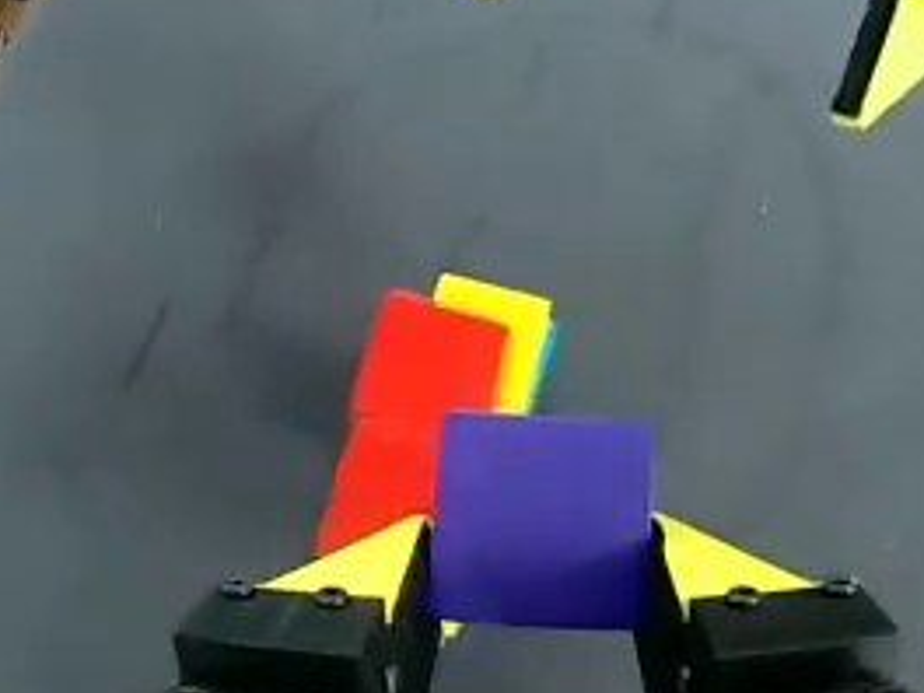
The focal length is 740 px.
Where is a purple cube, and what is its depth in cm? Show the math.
Position in the image: (544, 495)
Endpoints: (436, 516), (650, 526)
Span in pixels = √((650 - 436)² + (526 - 516)²) = 214 px
Real span ≈ 3.0 cm
Distance from the camera = focal length × real span / span in pixels = 740 × 3.0 / 214 = 10.4 cm
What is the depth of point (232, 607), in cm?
7.3
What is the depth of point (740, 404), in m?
0.275
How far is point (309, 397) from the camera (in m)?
0.276
